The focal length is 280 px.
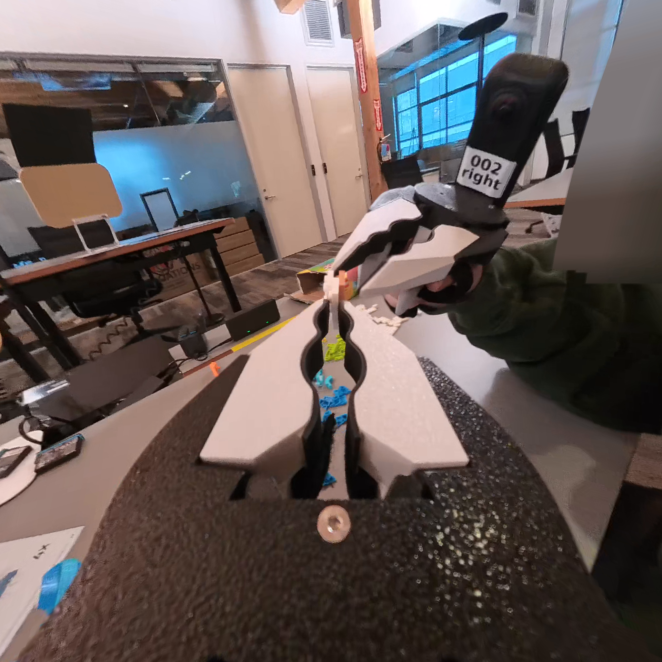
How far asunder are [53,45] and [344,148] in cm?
353.6

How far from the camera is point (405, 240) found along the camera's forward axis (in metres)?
0.216

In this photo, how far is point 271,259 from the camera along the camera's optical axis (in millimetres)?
4384

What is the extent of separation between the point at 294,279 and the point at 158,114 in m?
2.359

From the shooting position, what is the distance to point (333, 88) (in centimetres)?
427.2

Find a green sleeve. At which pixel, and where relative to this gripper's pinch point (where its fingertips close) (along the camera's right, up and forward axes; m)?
(537, 322), offset (0.192, -0.007, 0.106)

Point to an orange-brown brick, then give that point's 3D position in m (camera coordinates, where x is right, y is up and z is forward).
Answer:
(342, 283), at (0.006, 0.025, 0.147)

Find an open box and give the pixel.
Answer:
(315, 279)

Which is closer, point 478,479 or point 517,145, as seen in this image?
point 478,479

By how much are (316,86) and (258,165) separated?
5.003 feet

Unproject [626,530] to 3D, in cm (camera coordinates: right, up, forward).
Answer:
(23.3, -15.7, 21.9)

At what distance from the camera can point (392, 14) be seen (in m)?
3.817

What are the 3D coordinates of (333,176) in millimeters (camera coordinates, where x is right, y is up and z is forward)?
(44, 2613, 4693)

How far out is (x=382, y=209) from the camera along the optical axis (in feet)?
0.653

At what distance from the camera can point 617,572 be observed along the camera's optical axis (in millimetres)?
200

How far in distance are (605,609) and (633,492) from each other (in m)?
0.321

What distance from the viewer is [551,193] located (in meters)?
1.455

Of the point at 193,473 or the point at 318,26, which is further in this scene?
the point at 318,26

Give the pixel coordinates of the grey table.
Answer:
(465,351)

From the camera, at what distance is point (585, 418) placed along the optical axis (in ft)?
0.963

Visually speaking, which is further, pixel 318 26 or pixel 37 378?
pixel 318 26
